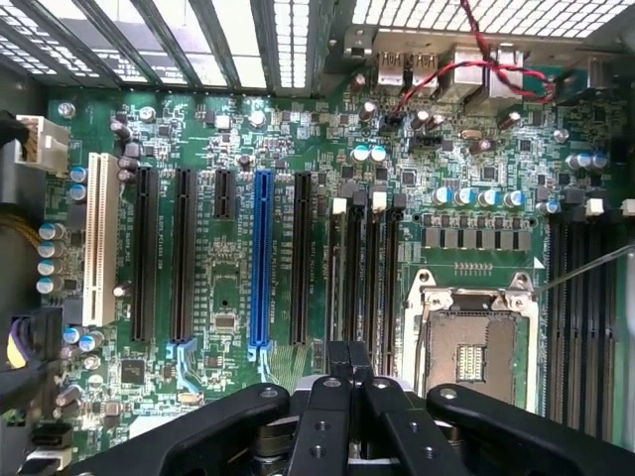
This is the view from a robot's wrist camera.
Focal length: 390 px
Input: For the log: distance between the square metal processor socket @ <475, 341> and point <521, 328>? [m]
Output: 0.028 m
Input: Are the camera and point <157, 311> separated by more than 0.34 m?
Output: no
Input: Taking point <292, 39> as the reference, how far behind it is the square metal processor socket @ <475, 341> in depth? [m]
Output: 0.062 m
Input: How far into the scene is point <501, 96>, counting from the camera? [m]
Output: 0.189 m
Input: camera to point <521, 328> distance pls
[m]
Output: 0.217 m
Input: Please tell me the depth of point <452, 46> as seen from the camera. [m]
Output: 0.190 m
Input: In this picture, how far from the camera is point <33, 50>? [m]
Output: 0.168 m
Input: the camera and point <406, 338> more than 0.42 m apart?
Output: no
